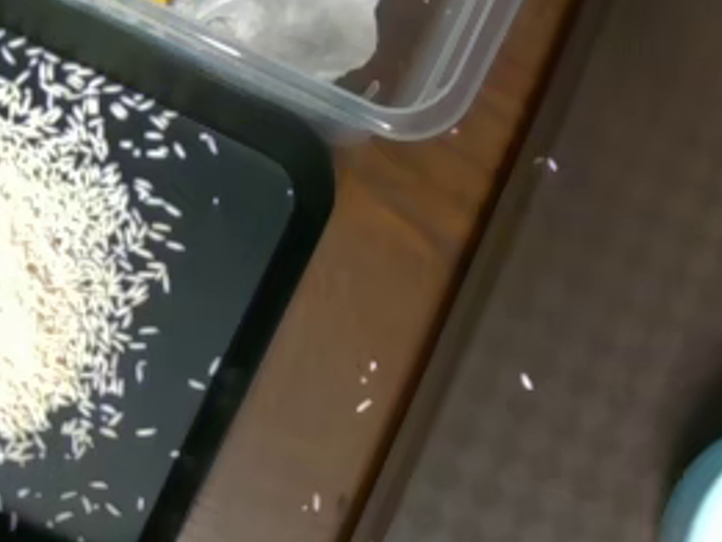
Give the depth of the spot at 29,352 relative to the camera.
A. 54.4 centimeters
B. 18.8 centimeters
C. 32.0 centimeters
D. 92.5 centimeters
C. 32.0 centimeters
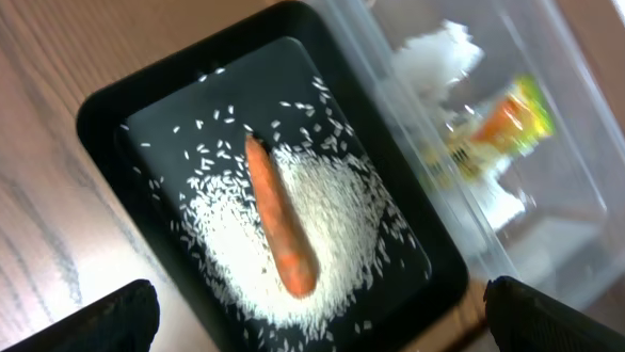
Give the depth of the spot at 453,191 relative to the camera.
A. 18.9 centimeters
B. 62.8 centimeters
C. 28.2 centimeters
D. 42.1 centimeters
C. 28.2 centimeters
